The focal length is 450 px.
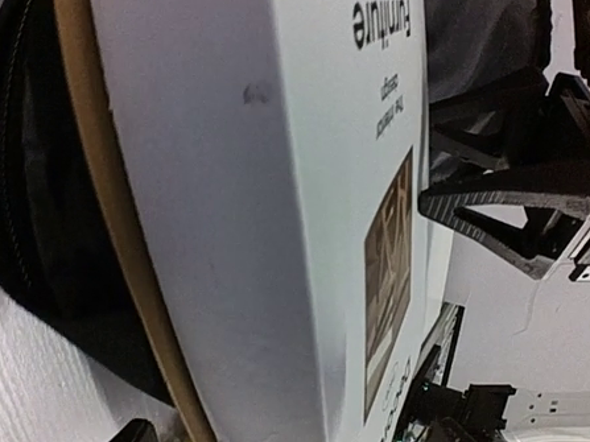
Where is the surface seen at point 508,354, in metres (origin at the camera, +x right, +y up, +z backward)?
(0.358, -0.225, -0.674)

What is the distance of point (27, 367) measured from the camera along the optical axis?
0.383ft

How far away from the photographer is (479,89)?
228mm

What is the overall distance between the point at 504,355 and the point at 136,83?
2.489ft

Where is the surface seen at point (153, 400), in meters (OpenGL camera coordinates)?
(-0.058, -0.074, -0.170)

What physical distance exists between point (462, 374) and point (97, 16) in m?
0.809

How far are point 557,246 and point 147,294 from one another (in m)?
0.191

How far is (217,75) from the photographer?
0.209 feet

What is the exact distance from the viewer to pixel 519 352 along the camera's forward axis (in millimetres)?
662

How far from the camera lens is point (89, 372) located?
0.453ft

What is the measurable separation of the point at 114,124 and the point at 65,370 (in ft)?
0.314

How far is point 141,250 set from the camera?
8.5cm

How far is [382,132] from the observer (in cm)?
11.6

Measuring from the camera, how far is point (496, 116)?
0.232m

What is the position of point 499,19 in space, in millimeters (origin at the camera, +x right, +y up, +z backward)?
(137, 135, -259)

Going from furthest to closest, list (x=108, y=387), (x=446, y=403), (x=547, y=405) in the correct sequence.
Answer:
(x=446, y=403) → (x=547, y=405) → (x=108, y=387)

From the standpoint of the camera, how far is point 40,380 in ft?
0.398

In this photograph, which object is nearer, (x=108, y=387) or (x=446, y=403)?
(x=108, y=387)

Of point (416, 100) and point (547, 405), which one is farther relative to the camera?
point (547, 405)

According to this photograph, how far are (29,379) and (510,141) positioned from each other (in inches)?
9.85

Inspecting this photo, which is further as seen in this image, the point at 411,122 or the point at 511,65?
the point at 511,65

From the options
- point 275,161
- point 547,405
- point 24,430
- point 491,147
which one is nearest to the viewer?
point 275,161

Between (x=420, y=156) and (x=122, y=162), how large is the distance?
14.2cm
